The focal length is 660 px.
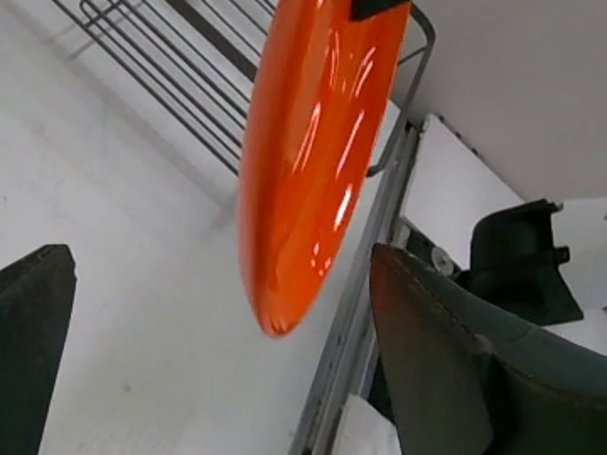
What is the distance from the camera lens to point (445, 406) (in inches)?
3.96

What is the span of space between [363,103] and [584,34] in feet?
1.655

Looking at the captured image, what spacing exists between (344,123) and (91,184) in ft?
0.762

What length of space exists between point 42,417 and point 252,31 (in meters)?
0.531

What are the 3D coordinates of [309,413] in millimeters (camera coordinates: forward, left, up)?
(460, -3, -126)

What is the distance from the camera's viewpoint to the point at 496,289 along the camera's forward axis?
0.473 meters

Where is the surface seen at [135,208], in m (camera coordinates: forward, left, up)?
(0.434, 0.112, 0.013)

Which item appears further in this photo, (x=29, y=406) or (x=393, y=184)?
(x=393, y=184)

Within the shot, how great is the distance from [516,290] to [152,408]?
254 millimetres

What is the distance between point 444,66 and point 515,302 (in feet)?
1.131

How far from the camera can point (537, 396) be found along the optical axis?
7.1 cm

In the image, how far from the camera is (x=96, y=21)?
0.474 metres

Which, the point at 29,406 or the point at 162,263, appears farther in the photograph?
the point at 162,263

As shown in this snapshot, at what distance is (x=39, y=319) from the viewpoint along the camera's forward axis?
127 mm

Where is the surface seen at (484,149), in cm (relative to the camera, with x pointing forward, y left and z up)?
(78.3, -20.9, 9.2)

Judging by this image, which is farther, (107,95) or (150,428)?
(107,95)

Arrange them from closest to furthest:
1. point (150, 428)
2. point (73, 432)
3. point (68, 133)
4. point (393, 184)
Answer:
point (73, 432) → point (150, 428) → point (68, 133) → point (393, 184)

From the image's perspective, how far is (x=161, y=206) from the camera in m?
0.449

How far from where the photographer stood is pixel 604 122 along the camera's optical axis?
71.8 centimetres

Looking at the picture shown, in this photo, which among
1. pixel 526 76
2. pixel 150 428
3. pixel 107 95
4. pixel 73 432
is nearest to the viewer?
pixel 73 432

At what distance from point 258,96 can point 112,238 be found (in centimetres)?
28.9

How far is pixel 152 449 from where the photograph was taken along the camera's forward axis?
36.9 cm

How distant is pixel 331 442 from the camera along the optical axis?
460mm
